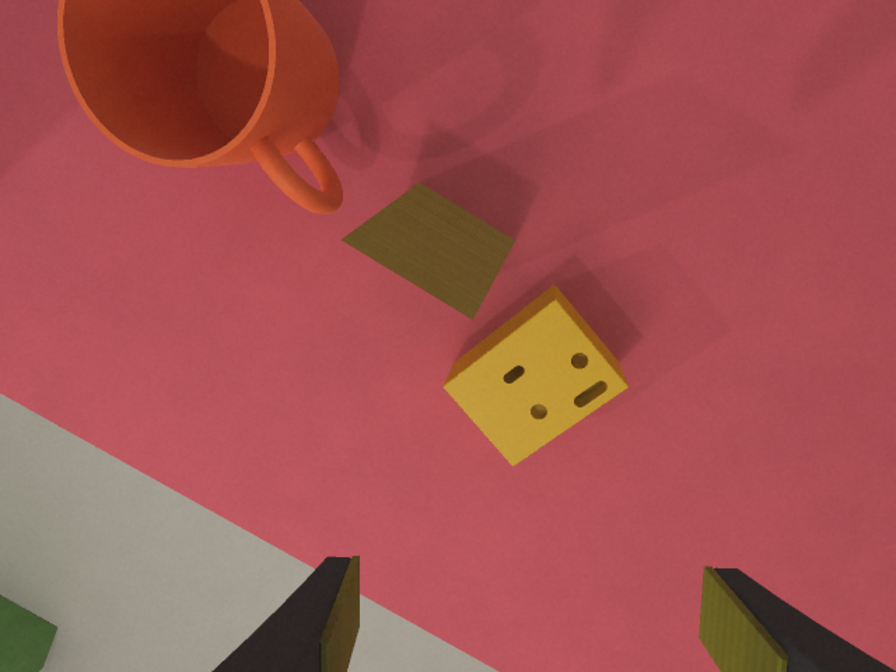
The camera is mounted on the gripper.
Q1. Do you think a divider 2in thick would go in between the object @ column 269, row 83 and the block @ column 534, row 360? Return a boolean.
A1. True

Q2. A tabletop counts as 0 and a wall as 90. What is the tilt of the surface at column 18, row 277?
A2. 0 degrees

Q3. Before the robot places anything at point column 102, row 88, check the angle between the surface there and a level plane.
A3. 88 degrees

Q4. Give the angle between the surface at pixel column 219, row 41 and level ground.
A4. 0 degrees

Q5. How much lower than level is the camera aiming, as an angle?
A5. 72 degrees

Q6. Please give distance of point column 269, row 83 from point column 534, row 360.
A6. 7in

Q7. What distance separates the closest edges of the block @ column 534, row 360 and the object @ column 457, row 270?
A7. 1in

